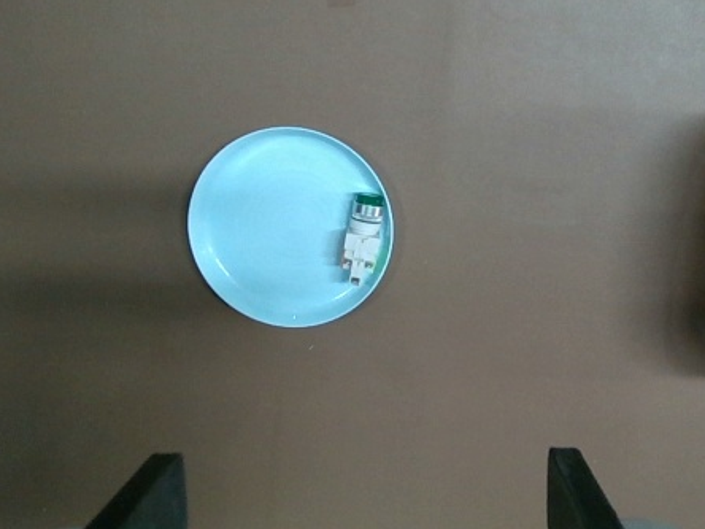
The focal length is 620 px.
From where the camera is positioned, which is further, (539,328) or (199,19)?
(539,328)

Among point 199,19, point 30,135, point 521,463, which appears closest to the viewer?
point 199,19

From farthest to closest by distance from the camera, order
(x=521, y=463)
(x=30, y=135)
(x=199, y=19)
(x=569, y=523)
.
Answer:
(x=521, y=463) > (x=30, y=135) > (x=199, y=19) > (x=569, y=523)

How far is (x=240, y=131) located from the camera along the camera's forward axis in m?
0.558

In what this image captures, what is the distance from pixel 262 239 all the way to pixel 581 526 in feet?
1.595

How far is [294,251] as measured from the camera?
22.88 inches

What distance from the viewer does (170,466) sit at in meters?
0.150

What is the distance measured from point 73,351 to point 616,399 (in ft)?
1.765

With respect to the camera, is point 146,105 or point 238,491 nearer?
point 146,105

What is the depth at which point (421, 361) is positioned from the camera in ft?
1.984

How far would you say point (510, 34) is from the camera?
1.688 feet

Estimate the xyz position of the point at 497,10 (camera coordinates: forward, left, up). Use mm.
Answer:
(510, -125, 219)

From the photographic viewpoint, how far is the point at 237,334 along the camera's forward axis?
24.10 inches

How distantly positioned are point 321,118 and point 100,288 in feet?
0.879

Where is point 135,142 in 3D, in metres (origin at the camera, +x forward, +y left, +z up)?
(0.569, 0.195, 0.111)

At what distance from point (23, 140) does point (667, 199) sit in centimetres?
59.2

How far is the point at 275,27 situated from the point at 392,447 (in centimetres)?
41.7

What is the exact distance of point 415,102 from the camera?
538 mm

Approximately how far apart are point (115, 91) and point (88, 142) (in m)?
0.053

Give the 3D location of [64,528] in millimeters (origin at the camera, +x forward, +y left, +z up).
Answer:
(687, 301, -276)

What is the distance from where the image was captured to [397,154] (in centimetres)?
55.2

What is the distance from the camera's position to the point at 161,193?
1.902 ft
